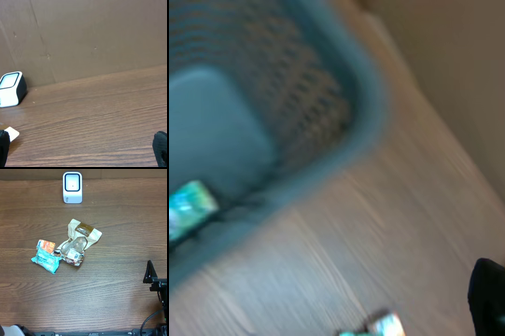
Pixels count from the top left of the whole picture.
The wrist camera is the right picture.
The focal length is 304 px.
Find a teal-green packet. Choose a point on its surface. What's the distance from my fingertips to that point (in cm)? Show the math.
Where the fingertips would meet: at (292, 276), depth: about 9.5 cm
Teal-green packet: at (183, 210), depth: about 42.7 cm
Ahead = object depth - fingertip depth = 42.7 - 9.5 = 33.2 cm
Right of the fingertips: about -15.8 cm
Down from the fingertips: about 2.5 cm
Total distance = sqrt(ahead^2 + right^2 + down^2) = sqrt(33.2^2 + (-15.8)^2 + 2.5^2) = 36.9 cm
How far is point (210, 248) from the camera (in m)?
0.220
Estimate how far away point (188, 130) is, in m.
0.478
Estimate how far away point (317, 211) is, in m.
0.527
